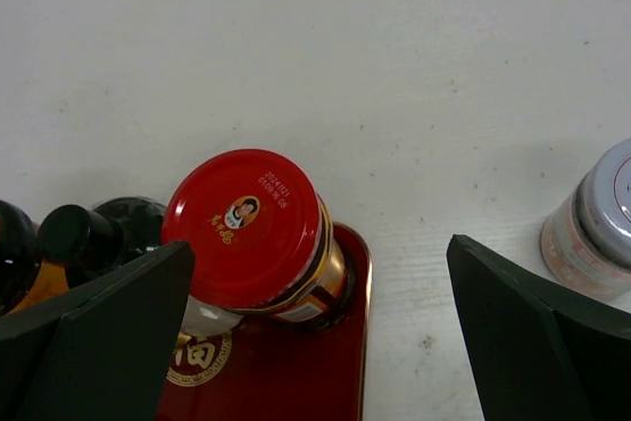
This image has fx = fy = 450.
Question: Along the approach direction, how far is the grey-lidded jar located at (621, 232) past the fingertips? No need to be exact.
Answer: 3cm

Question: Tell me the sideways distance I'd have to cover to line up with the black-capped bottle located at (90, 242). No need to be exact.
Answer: 9cm left

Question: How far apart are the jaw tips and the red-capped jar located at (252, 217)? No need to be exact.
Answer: 4cm

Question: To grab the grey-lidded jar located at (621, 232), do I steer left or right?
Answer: right

